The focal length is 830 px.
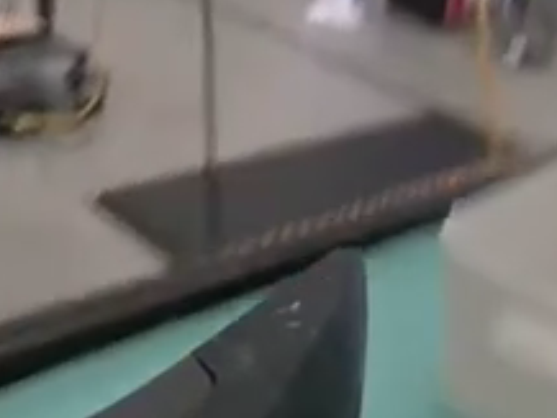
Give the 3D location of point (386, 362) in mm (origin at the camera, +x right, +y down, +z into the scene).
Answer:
(50, 70, 382)

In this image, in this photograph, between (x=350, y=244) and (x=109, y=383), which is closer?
(x=109, y=383)

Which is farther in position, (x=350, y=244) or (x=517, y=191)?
(x=350, y=244)

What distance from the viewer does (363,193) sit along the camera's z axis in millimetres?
2440

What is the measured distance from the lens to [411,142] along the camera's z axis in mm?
2816

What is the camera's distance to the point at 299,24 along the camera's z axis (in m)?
4.015

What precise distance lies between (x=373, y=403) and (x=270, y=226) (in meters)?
1.875

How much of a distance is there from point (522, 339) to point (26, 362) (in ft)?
0.643

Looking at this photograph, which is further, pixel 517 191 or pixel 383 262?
pixel 383 262

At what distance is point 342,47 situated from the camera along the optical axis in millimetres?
3731

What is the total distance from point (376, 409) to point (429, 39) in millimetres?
3836

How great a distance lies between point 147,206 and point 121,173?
210mm

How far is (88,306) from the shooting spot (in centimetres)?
38.0

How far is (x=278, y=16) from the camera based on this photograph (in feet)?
13.473

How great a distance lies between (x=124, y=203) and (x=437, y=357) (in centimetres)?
196.5

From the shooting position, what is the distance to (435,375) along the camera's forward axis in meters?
0.373

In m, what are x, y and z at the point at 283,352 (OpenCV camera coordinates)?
(0.001, 0.013, 0.078)

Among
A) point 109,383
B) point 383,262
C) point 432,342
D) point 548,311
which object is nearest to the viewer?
point 548,311

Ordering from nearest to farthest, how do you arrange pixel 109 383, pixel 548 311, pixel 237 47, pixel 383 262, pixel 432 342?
pixel 548 311 → pixel 109 383 → pixel 432 342 → pixel 383 262 → pixel 237 47

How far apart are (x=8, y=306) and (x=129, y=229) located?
0.395m

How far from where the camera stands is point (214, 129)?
9.160 ft

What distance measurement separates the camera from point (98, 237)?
7.005 feet

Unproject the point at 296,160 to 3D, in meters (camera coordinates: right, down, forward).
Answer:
(0.064, -0.153, 2.612)
